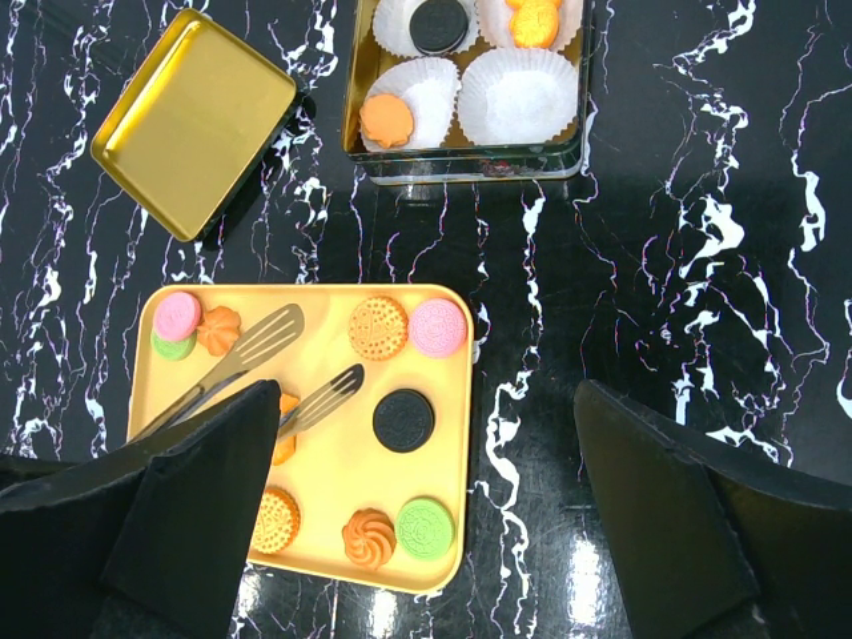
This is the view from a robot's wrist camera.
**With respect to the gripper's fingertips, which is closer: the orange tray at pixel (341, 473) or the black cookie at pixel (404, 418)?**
The black cookie

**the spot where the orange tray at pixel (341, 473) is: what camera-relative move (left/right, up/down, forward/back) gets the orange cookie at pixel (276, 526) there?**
5.1 centimeters right, 4.2 centimeters up and 0.0 centimeters forward

